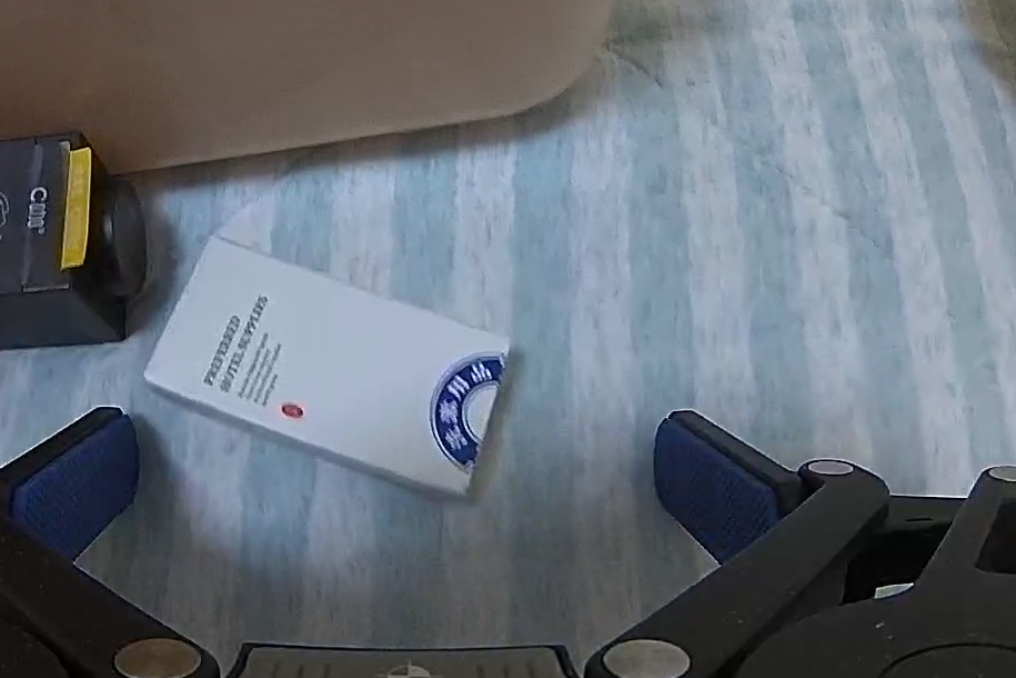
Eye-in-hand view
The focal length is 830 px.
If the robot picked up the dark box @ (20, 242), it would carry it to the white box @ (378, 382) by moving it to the right in the frame.
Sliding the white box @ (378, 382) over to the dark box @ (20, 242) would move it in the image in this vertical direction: up.
